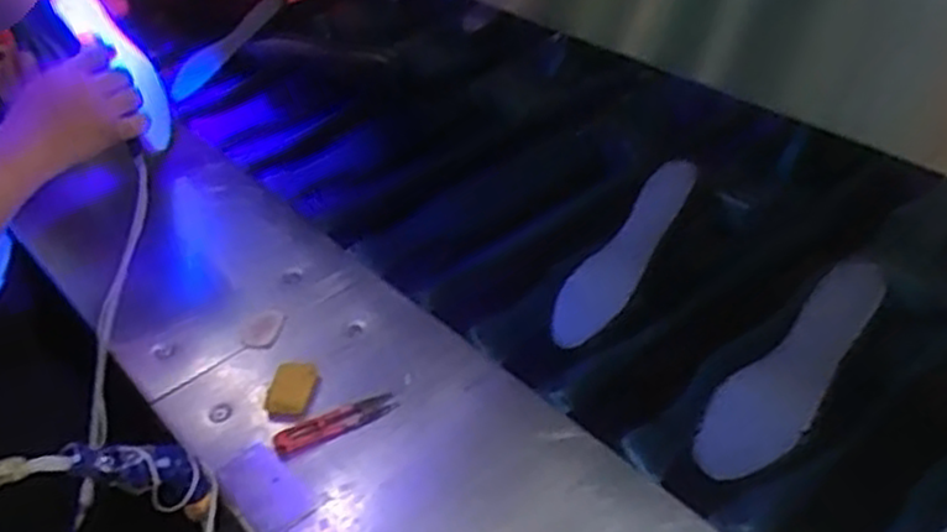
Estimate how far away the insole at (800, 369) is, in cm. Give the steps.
Edges: (885, 282), (703, 472)
Actual size ≈ 21.3 cm
Size in the image = sqrt((885 - 703)^2 + (472 - 282)^2) = 263 px
Focal length ≈ 870 px
Distance = focal length * actual size / size in the image = 870 * 21.3 / 263 = 70.5 cm
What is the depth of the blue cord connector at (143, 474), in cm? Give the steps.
Edges: (68, 472), (204, 474)
Actual size ≈ 9.3 cm
Size in the image = sqrt((204 - 68)^2 + (474 - 472)^2) = 136 px
Distance = focal length * actual size / size in the image = 870 * 9.3 / 136 = 59.5 cm
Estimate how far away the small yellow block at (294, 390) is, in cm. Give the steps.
Edges: (292, 361), (292, 419)
Actual size ≈ 4.8 cm
Size in the image = 419 - 361 = 58 px
Distance = focal length * actual size / size in the image = 870 * 4.8 / 58 = 72.0 cm
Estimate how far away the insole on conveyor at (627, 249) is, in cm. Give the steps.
Edges: (697, 168), (555, 343)
Actual size ≈ 21.9 cm
Size in the image = sqrt((697 - 555)^2 + (343 - 168)^2) = 225 px
Distance = focal length * actual size / size in the image = 870 * 21.9 / 225 = 84.7 cm
